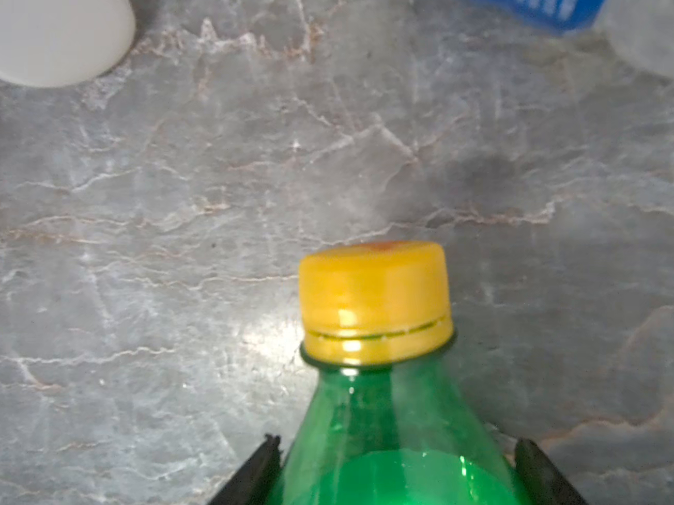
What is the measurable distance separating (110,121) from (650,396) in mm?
183

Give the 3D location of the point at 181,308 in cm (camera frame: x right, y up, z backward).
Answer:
(-5.1, -1.8, -13.0)

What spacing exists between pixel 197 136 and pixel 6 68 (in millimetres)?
44

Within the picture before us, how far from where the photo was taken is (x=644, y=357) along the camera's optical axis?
80 mm

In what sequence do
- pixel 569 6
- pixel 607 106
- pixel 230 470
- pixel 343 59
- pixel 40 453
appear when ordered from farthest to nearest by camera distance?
pixel 40 453 → pixel 230 470 → pixel 343 59 → pixel 607 106 → pixel 569 6

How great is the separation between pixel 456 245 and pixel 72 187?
0.133 meters

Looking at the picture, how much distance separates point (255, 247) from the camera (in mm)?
117

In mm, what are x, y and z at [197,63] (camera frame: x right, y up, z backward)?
(-41, 54, -117)

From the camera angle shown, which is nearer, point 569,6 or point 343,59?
point 569,6

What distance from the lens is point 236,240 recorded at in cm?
11.9

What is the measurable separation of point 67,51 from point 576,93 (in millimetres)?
137

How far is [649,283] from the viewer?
0.078 m

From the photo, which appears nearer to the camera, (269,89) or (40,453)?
(269,89)

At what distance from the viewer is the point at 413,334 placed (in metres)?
0.065

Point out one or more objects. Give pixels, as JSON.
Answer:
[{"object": "green bottle", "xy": [395, 473]}]

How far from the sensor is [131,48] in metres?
0.125

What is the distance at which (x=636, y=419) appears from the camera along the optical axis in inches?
3.23

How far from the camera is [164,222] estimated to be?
12.8 centimetres
